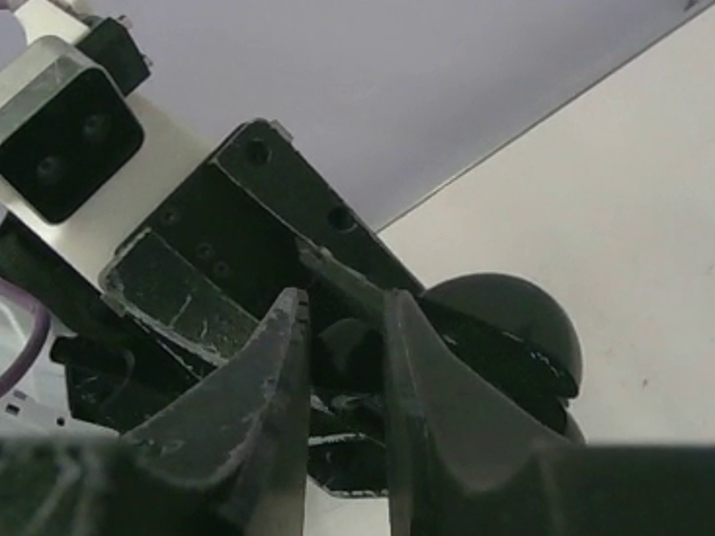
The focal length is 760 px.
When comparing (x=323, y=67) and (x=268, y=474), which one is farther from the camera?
(x=323, y=67)

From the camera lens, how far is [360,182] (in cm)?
79.6

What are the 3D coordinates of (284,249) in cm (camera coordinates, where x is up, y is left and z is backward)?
(0.6, 2.3, -24.0)

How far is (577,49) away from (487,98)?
4.02 inches

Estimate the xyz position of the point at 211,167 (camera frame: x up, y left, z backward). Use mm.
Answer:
(31, 45, -232)

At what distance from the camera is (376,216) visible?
32.59 inches

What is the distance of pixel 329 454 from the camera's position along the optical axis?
23.8 cm

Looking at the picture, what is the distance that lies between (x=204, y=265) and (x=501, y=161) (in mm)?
497

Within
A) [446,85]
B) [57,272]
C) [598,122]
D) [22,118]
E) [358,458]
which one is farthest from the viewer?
[446,85]

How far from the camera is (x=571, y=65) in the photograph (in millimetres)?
762

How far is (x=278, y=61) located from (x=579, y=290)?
1.130 ft

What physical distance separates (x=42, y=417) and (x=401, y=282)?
13.47 inches

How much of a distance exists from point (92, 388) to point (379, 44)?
0.462m

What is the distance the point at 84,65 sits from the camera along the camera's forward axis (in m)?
0.207

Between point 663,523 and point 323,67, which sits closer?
point 663,523

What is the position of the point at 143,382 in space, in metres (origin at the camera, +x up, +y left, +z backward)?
(-0.051, 0.097, -0.348)

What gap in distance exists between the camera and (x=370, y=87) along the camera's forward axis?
2.396 feet

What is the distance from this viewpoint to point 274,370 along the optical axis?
0.101m

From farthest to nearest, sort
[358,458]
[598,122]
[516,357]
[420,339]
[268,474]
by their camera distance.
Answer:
1. [598,122]
2. [358,458]
3. [516,357]
4. [420,339]
5. [268,474]

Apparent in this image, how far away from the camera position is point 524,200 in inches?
25.11

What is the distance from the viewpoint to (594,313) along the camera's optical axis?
52.9 cm

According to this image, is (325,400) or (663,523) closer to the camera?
(663,523)

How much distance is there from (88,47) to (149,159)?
0.039 metres
